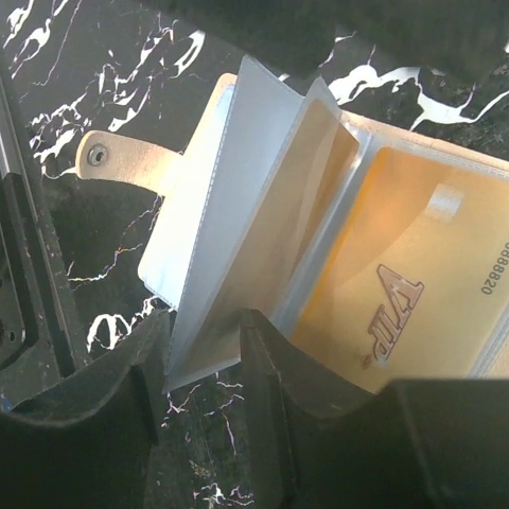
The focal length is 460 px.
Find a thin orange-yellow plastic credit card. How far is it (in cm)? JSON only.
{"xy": [444, 232], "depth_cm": 13.5}
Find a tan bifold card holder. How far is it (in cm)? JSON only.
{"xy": [425, 259], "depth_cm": 13.8}
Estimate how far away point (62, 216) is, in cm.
28.2
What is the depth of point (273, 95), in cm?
11.6
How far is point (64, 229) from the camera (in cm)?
27.9
